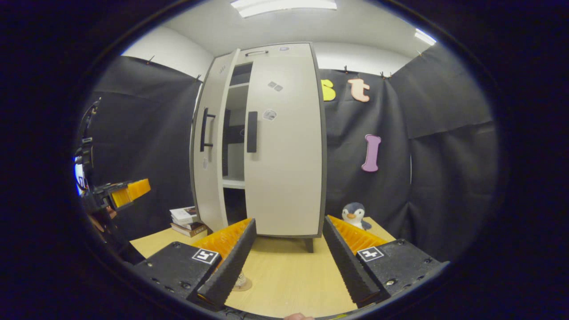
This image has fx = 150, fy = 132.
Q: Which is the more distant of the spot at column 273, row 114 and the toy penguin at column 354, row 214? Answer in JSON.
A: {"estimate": "toy penguin at column 354, row 214"}
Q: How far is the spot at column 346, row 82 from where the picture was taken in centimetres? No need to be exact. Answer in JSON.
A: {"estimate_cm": 93}
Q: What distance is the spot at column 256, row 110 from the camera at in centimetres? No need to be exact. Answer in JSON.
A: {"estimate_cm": 47}
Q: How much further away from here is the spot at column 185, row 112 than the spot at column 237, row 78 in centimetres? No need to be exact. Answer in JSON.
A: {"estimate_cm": 28}
